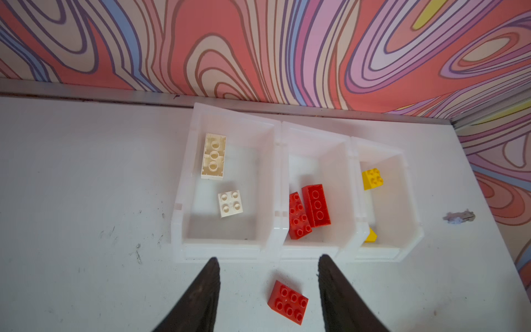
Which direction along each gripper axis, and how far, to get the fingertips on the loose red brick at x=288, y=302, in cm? right: 3.0; down: 18.9; forward: 8.6
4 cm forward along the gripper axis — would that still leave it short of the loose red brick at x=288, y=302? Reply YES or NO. YES.
